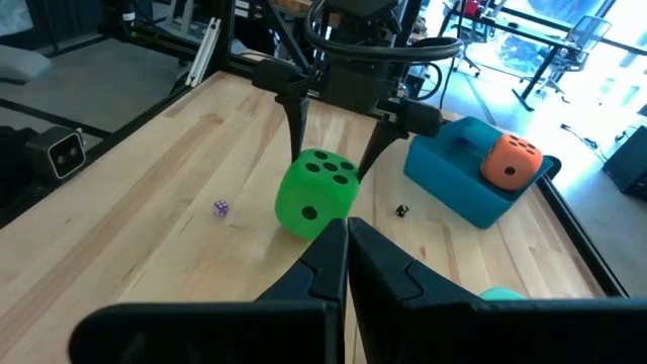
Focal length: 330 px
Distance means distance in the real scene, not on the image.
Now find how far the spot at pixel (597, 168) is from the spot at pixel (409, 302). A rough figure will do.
4.15 m
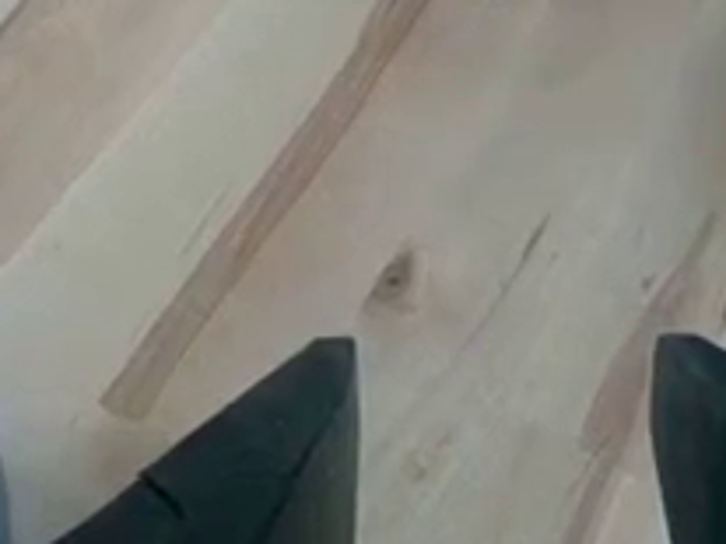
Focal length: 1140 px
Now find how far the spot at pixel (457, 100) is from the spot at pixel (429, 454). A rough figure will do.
0.11 m
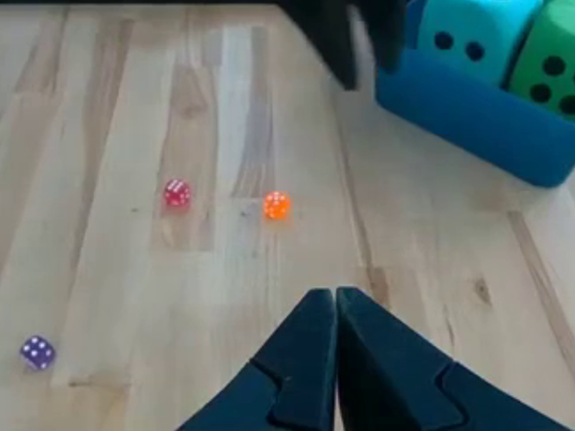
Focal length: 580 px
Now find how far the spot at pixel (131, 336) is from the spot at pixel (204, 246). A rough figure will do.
0.08 m
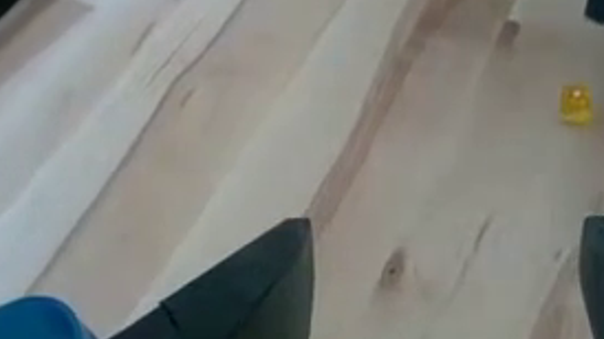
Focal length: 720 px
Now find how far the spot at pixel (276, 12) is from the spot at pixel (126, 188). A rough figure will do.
0.13 m
